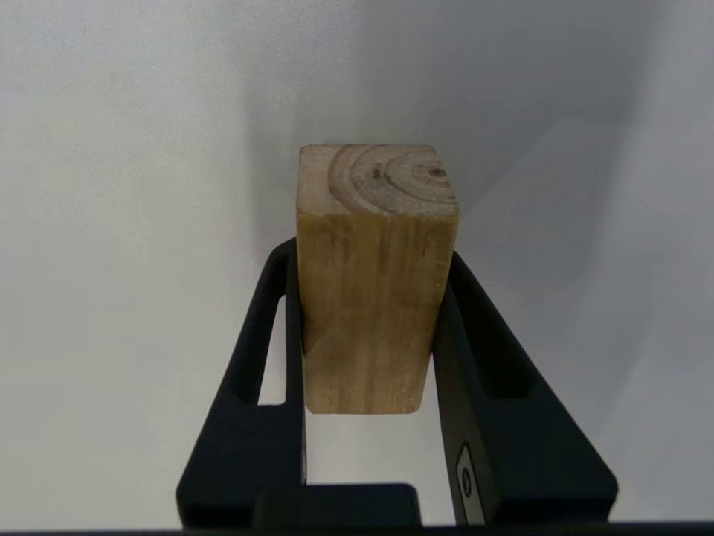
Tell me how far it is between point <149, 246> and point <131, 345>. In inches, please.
approx. 1.7 in
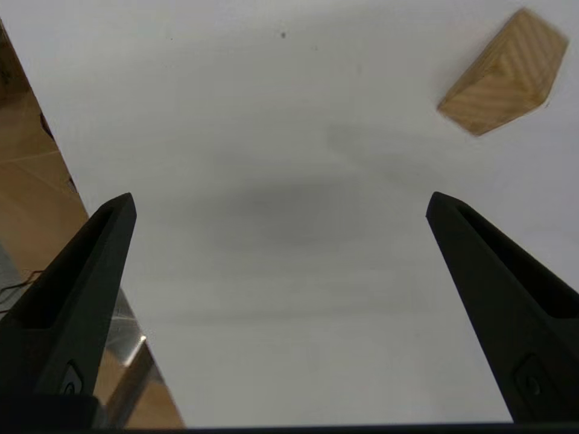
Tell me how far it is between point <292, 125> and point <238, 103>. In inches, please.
approx. 1.2 in
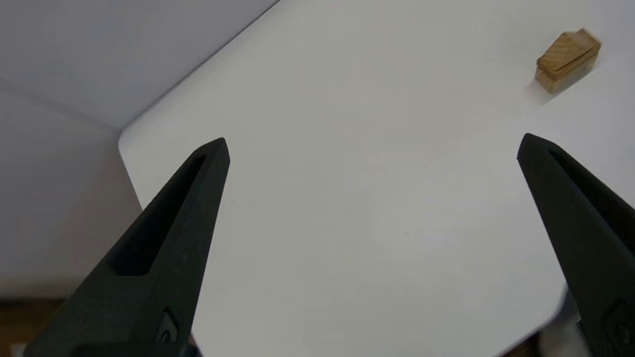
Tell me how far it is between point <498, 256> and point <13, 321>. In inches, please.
approx. 44.4 in
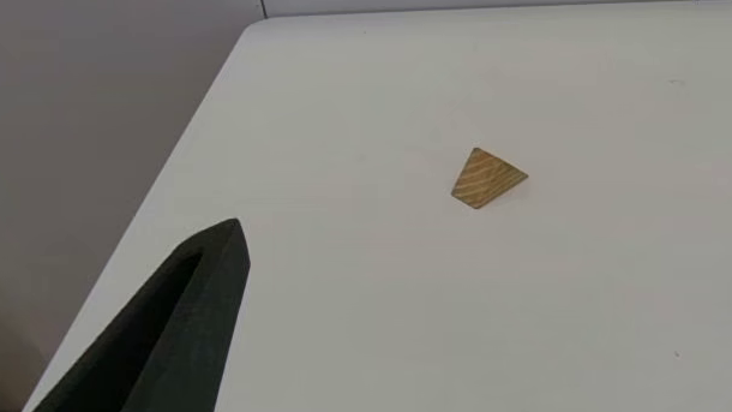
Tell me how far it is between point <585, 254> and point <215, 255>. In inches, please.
approx. 13.9 in
